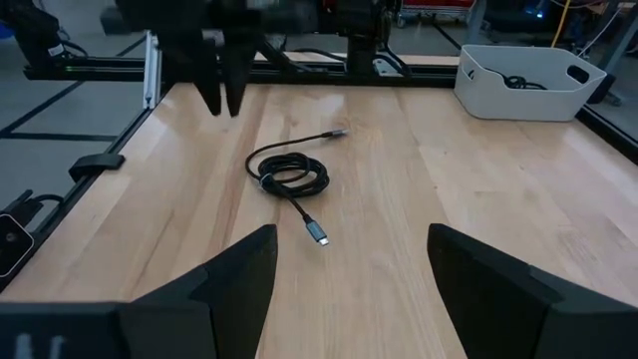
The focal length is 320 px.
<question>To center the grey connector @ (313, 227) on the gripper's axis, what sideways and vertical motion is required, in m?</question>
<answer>left by 0.017 m; down by 0.093 m</answer>
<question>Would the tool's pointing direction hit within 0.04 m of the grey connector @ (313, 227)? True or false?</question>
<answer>false</answer>
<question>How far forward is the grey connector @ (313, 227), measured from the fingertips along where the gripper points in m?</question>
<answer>about 0.174 m</answer>
